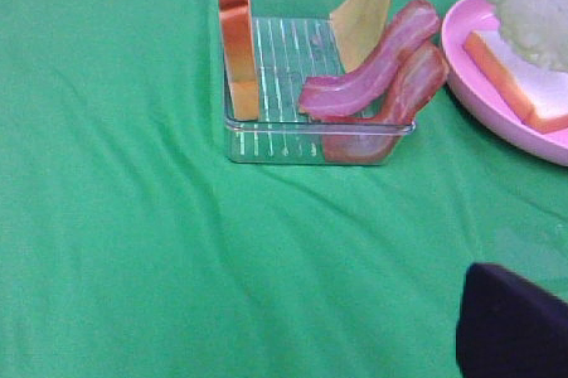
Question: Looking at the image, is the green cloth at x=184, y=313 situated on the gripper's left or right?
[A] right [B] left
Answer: B

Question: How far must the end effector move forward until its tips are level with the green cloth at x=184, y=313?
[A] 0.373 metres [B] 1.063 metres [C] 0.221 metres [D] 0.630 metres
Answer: C

